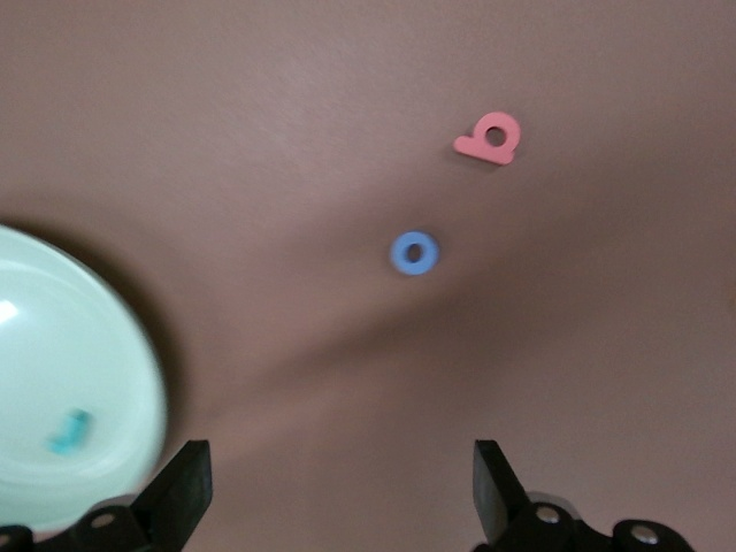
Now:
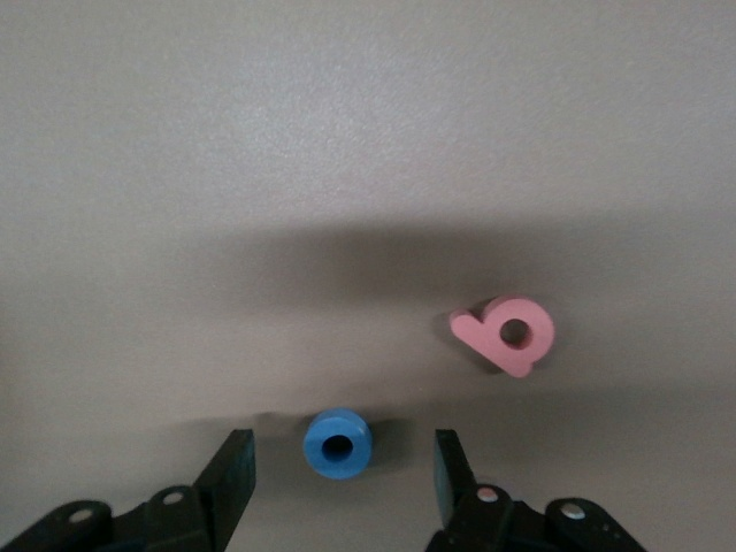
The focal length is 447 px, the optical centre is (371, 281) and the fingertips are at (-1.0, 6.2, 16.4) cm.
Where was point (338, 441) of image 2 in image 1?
[414, 248]
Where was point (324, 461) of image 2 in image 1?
[408, 264]
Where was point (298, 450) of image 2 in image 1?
[390, 268]
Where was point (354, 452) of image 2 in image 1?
[427, 253]
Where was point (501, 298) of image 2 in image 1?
[479, 118]
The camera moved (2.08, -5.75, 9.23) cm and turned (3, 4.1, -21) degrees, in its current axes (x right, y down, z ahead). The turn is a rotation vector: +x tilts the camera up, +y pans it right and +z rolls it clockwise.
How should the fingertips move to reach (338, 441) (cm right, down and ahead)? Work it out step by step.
In image 1: (414, 248)
Lens distortion: small
Corrected for the turn = (414, 248) rotated by (-3, -4.1, 21) degrees = (387, 283)
Shift in y = 283 - 441 = -158 px
Pixels from centre = 283 - 281 = 2 px
Depth = (focal length * move down - pixels from centre * move ahead) / shift = (447 * (-5.75) - 2 * 9.23) / (-158) = (-2570.25 - 18.46) / (-158) = -2588.71 / (-158) = 16.4 cm
Right of the camera = (x - centre x) * depth / focal length = (338 - 371) * 16.4 / 447 = -1.2 cm
Down from the camera = (y - centre y) * depth / focal length = (441 - 281) * 16.4 / 447 = 5.9 cm
From the fingertips = (right, down, depth) - fingertips = (-1.2, 5.9, 16.4) - (-1.0, 6.2, 16.4) = (-0.2, -0.3, 0.0) cm
Would the fingertips close on that exact spot? yes
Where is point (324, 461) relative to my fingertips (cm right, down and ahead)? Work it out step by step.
In image 1: (408, 264)
Lens distortion: small
Corrected for the turn = (408, 264) rotated by (-3, -4.1, 21) degrees = (376, 295)
Shift in y = 295 - 461 = -166 px
Pixels from centre = 295 - 281 = 14 px
Depth = (focal length * move down - pixels from centre * move ahead) / shift = (447 * (-5.75) - 14 * 9.23) / (-166) = (-2570.25 - 129.22) / (-166) = -2699.47 / (-166) = 16.3 cm
Right of the camera = (x - centre x) * depth / focal length = (324 - 371) * 16.3 / 447 = -1.7 cm
Down from the camera = (y - centre y) * depth / focal length = (461 - 281) * 16.3 / 447 = 6.6 cm
From the fingertips = (right, down, depth) - fingertips = (-1.7, 6.6, 16.3) - (-1.0, 6.2, 16.4) = (-0.7, 0.4, -0.1) cm
Would the fingertips close on that exact spot? yes
